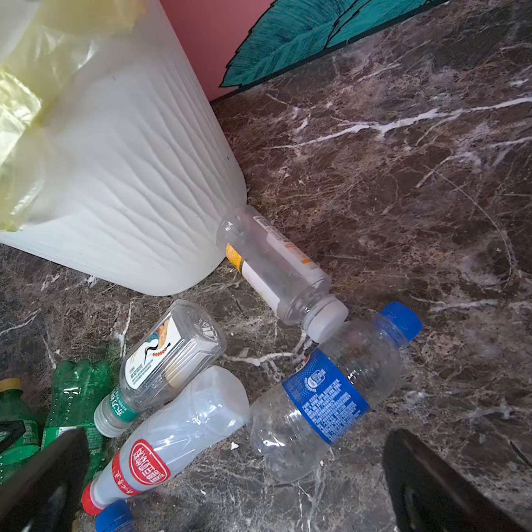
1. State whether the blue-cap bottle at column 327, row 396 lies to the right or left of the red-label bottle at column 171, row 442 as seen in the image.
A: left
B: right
B
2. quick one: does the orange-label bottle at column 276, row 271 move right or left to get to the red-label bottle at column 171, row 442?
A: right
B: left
B
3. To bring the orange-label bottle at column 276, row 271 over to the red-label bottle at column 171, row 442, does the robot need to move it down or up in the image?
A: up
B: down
B
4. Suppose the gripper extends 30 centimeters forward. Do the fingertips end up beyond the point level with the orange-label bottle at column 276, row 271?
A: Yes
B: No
A
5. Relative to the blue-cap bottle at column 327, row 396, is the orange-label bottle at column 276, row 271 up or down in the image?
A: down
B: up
B
